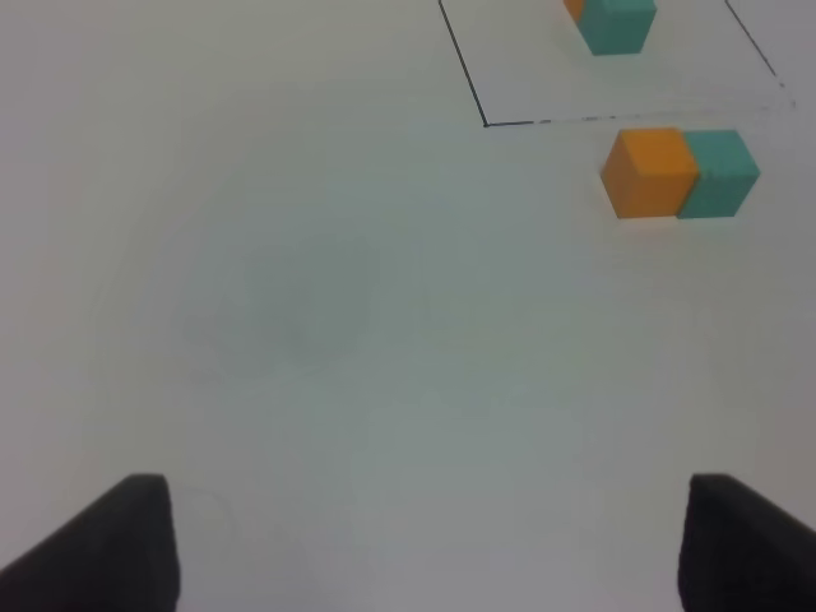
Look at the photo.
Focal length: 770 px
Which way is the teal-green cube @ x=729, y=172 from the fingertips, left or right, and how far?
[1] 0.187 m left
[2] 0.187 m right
[2]
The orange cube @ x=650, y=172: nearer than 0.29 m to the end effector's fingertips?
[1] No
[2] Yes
[1]
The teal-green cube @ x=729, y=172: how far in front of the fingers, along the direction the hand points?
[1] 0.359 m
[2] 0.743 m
[1]
